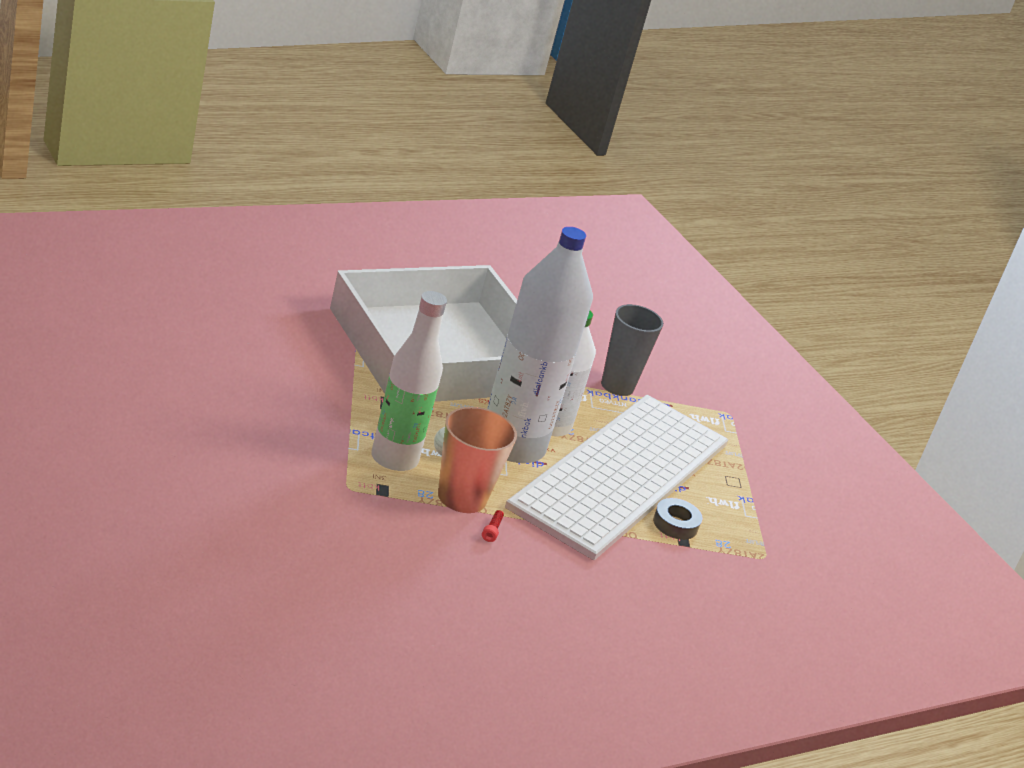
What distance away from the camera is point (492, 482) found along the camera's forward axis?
208.5 centimetres

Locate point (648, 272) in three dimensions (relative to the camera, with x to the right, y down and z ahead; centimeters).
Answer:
(21.1, -17.2, 272.1)

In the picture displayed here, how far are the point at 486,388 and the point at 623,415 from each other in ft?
0.61

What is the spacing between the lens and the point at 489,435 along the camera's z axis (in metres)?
2.12

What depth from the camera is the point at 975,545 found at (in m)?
2.31

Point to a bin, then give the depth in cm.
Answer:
(461,328), 244.6 cm

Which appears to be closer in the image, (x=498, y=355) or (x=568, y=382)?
(x=568, y=382)

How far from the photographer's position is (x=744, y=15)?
6.09 meters

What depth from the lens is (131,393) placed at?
2145 mm

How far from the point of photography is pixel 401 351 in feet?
6.81

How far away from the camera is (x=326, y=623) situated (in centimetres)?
188.5

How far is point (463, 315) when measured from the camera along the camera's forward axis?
2477mm

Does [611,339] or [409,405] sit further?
[611,339]

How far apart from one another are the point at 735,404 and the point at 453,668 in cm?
74.5

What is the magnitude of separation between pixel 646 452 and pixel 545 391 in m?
0.19

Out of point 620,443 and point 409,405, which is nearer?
point 409,405

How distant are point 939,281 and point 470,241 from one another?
244.6cm

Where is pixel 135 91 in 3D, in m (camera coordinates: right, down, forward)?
(-0.887, -0.689, 4.149)
